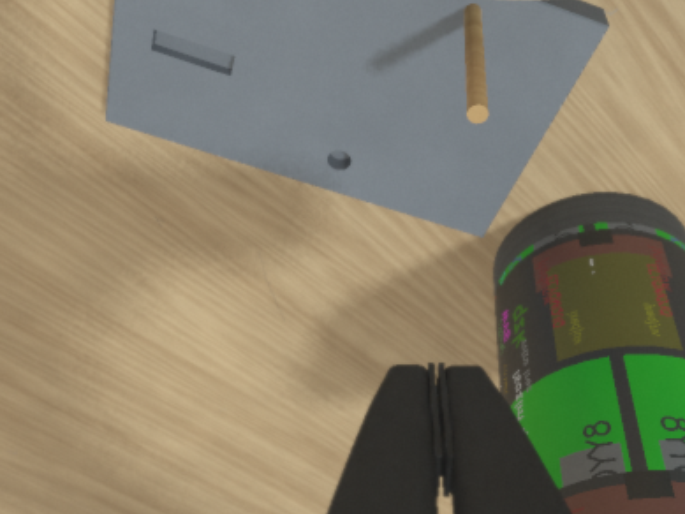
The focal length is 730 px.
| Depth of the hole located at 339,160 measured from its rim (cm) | 0.5 |
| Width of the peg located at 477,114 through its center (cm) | 0.4 |
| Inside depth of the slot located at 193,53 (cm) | 0.4 |
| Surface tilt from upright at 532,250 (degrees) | 1 |
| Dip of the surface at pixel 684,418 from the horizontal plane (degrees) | 90 |
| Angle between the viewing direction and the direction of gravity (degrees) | 43 |
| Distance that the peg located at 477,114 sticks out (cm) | 4.7 |
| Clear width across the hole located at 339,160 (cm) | 0.7 |
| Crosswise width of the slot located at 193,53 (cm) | 0.6 |
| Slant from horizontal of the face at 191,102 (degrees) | 0 |
